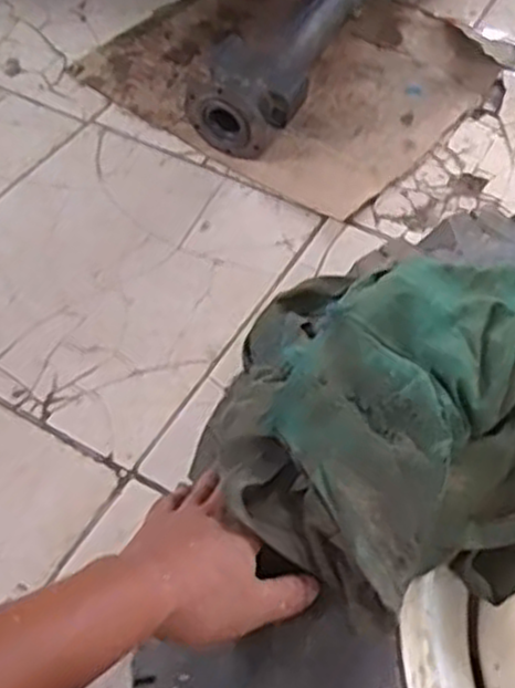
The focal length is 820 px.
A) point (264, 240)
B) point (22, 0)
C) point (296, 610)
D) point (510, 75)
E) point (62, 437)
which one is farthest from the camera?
point (22, 0)

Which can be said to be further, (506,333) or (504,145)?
(504,145)

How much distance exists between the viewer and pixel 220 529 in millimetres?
551

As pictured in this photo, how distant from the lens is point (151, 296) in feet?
3.244

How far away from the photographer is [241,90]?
1.046 meters

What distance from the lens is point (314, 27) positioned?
1.125 m

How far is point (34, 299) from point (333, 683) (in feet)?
1.991

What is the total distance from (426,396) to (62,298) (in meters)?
0.561

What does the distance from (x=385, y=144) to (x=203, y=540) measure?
0.714 metres

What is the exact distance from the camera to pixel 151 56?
123.5cm

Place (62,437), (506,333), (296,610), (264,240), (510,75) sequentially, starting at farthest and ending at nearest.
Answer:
(510,75), (264,240), (62,437), (506,333), (296,610)

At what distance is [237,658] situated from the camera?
555mm

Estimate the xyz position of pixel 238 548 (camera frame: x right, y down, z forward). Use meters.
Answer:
(-0.010, 0.121, 0.542)

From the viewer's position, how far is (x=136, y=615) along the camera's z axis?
466 mm

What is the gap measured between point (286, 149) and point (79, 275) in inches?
12.51

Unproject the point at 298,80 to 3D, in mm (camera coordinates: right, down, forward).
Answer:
(54, -356, 1071)

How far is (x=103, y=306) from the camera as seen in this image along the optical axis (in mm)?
987

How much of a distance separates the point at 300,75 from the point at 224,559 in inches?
29.00

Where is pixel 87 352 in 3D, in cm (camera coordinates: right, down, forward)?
(-18.6, 0.4, 95.4)

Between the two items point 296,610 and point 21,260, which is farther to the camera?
point 21,260

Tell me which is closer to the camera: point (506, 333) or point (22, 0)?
point (506, 333)

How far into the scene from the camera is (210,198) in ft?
3.506

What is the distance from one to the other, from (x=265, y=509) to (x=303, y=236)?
0.523 metres
